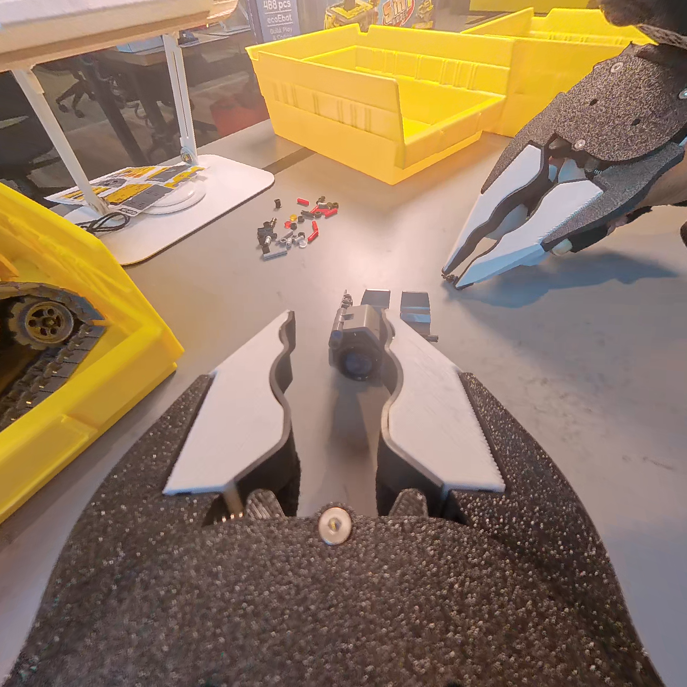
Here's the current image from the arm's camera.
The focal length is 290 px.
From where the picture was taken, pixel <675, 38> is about 14.2 cm away.
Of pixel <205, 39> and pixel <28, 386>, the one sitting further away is pixel <205, 39>.
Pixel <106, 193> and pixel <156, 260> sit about 17.9 cm from each other.
